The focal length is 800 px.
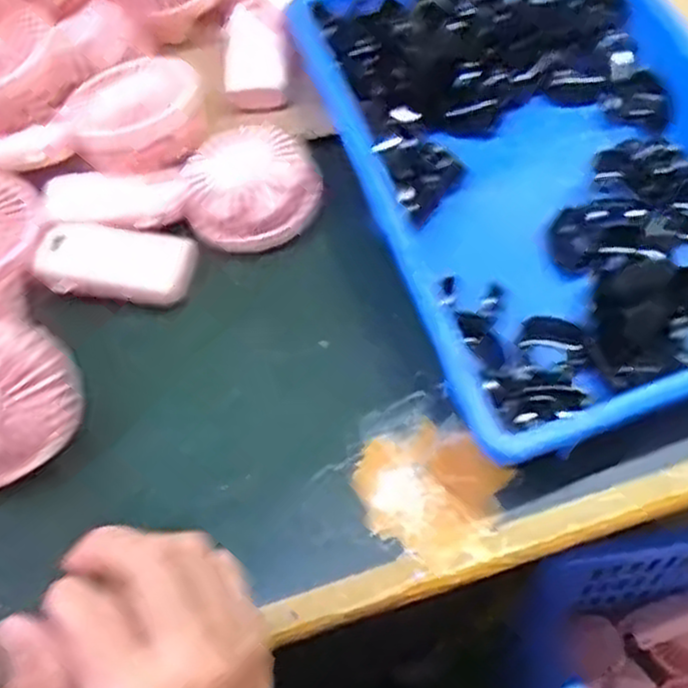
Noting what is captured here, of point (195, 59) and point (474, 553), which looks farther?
point (195, 59)

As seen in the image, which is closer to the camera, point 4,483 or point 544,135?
point 4,483

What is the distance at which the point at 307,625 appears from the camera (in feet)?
1.391

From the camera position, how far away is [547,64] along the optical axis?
22.17 inches

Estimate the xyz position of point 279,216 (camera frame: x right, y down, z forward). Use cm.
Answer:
(-4.2, -8.5, 53.8)

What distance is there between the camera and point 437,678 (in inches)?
36.34

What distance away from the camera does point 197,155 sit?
21.80 inches

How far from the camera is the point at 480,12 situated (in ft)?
1.803

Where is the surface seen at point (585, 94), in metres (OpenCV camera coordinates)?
(0.175, -0.180, 0.564)

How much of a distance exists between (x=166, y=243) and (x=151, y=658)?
323 millimetres

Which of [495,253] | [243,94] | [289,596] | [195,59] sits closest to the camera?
[289,596]

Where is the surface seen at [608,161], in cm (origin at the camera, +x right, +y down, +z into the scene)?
(17.4, -12.0, 51.1)

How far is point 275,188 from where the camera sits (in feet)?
1.747

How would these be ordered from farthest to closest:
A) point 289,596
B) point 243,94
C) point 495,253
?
1. point 243,94
2. point 495,253
3. point 289,596

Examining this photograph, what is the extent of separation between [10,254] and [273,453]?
0.697 ft

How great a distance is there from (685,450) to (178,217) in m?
0.361

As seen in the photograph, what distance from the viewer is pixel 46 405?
45.2 centimetres

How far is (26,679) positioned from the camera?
0.933 feet

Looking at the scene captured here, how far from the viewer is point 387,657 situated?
90.9 cm

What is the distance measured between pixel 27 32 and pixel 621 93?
413 millimetres

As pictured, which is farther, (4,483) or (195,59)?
(195,59)

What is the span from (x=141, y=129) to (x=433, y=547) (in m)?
0.332
